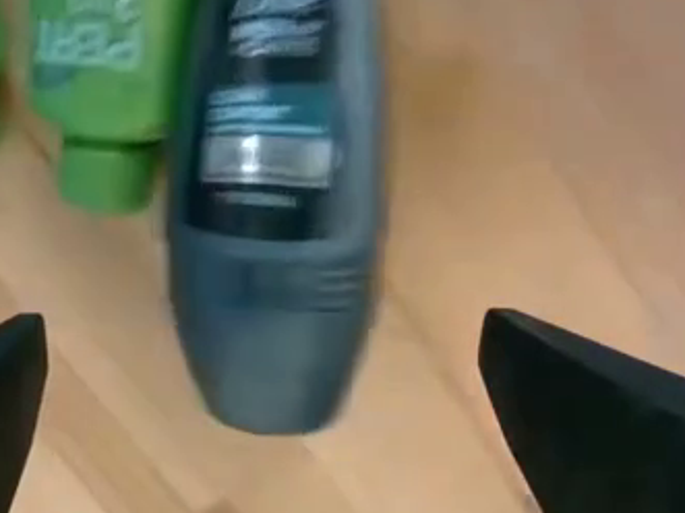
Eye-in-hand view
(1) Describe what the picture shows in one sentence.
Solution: A dark grey bottle with a rounded end lies next to a green container on a light wooden surface, with black gripper fingers at the left and right edges.
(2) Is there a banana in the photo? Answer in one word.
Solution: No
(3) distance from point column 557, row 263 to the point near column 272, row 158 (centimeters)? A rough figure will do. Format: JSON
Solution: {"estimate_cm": 8}
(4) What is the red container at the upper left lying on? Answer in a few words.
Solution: It's green, on a wooden surface.
